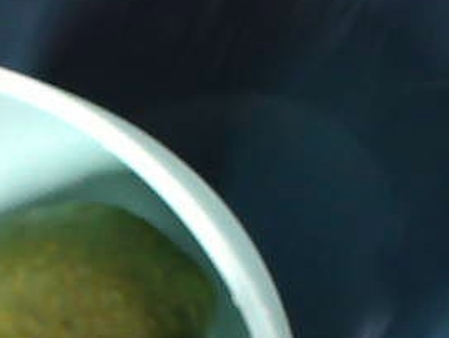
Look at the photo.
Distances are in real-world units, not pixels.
What's the straight distance from pixel (323, 317) over to pixel (300, 315)?
0.2 in or so.
Looking at this photo, what's the depth of pixel (300, 315)?
Pixel (300, 315) sits about 7.2 in away.
Looking at this photo, would you say pixel (49, 132) is nearer to the camera than pixel (426, 169)? Write 1 for yes and 0 for no.
1
What's nearer the camera in this picture, pixel (7, 107) or pixel (353, 37)?
Pixel (7, 107) is closer to the camera.
Give the depth of pixel (401, 288) relative to the camera.
It's 6.9 in away.
